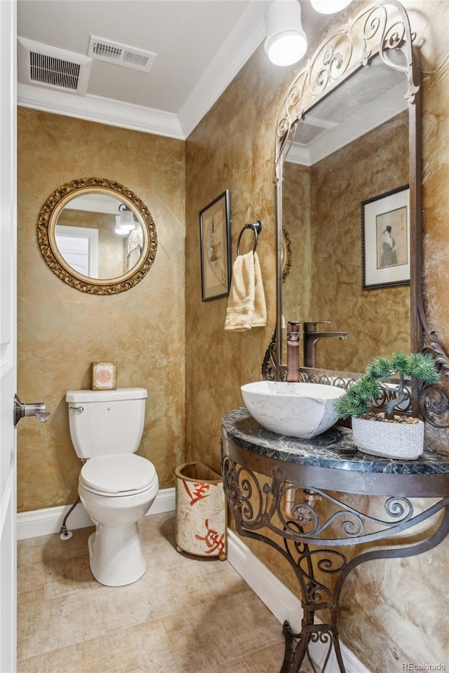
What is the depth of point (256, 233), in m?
1.809
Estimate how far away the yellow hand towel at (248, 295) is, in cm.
177.6
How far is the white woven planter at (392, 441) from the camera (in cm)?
92.9
